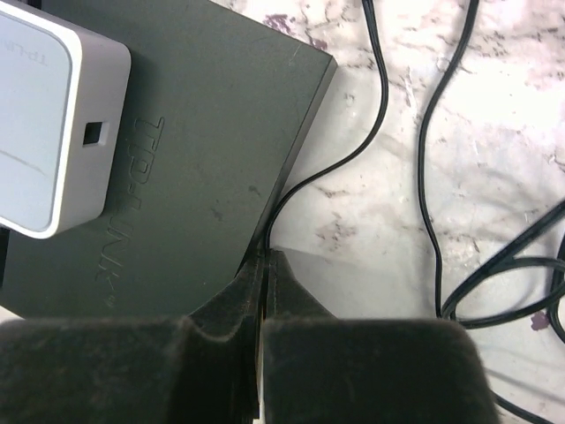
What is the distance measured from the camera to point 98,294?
0.15 meters

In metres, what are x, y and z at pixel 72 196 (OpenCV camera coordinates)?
(-0.074, -0.006, 0.119)

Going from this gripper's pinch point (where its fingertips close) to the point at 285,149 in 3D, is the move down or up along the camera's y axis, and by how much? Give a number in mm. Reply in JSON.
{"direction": "up", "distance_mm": 42}

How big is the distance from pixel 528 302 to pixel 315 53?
0.12 m

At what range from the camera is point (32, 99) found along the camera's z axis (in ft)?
0.34

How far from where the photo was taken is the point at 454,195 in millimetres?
129

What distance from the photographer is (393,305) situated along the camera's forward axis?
0.15m

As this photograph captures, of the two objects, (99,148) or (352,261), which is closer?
(99,148)

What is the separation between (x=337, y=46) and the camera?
0.406 ft

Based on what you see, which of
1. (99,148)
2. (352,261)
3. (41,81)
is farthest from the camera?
(352,261)

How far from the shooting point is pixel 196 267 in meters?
0.14

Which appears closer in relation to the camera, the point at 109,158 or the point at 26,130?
the point at 26,130

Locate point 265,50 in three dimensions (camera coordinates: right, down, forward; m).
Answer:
(-0.007, -0.055, 0.115)

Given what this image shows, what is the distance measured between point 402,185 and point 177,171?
0.283 feet

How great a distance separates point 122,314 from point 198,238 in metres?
0.05

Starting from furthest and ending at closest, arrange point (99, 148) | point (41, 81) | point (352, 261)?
point (352, 261), point (99, 148), point (41, 81)

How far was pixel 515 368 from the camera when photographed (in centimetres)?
14.3

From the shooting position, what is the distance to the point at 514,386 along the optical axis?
14.5 cm

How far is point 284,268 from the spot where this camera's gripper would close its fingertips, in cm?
3.0

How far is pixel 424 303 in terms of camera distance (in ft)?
0.47

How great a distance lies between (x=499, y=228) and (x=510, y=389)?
0.07 meters

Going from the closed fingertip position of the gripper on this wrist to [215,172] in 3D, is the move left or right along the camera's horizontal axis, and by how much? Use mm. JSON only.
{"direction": "left", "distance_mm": 20}

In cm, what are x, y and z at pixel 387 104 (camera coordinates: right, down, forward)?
(3.7, -4.0, 12.6)

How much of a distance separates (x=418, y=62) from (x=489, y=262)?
0.262 feet

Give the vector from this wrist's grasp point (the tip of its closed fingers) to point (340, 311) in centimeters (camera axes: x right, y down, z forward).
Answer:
(3.0, 2.3, 0.4)

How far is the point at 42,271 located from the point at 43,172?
0.07 metres
